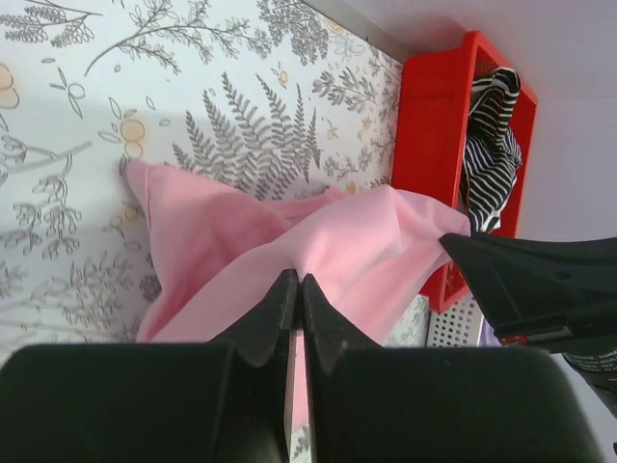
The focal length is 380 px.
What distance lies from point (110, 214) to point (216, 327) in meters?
0.080

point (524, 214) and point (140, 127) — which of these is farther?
point (524, 214)

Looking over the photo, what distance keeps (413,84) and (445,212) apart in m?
0.193

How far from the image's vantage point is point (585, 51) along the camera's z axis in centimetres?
41.4

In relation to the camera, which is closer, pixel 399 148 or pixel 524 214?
pixel 399 148

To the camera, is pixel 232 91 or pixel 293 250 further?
pixel 232 91

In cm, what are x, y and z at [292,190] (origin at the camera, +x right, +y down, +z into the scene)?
(-0.7, -3.6, 30.3)

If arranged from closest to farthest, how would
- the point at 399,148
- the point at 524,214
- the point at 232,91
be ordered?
the point at 232,91, the point at 399,148, the point at 524,214

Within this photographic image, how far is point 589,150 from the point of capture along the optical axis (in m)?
0.653

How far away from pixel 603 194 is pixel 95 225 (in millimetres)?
782

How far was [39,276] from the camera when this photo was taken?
0.171 m

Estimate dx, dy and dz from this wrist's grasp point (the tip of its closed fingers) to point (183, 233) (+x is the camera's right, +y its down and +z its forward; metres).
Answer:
(-0.065, -0.019, 0.063)

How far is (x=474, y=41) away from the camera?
0.352 metres

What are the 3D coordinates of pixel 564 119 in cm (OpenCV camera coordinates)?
(47.3, -20.8, 67.0)

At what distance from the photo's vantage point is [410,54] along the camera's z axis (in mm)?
426

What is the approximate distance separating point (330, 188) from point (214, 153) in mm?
128

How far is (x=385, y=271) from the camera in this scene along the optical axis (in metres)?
0.279

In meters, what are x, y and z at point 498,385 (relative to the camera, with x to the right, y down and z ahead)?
(0.016, 0.012, 0.031)

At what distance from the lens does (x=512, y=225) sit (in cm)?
71.7

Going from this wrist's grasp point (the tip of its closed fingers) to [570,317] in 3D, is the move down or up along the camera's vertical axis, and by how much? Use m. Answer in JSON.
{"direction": "down", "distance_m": 0.038}

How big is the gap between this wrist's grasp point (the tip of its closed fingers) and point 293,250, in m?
0.028

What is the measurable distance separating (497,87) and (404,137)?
12.6 centimetres

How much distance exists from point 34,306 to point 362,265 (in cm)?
16.0

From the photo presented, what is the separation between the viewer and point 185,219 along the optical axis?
0.212m

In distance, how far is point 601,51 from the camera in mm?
412

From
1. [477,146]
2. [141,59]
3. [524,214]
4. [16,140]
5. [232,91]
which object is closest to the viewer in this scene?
[16,140]

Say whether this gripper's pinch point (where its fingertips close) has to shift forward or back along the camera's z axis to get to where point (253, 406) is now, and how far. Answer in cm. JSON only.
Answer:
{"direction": "back", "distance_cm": 10.1}
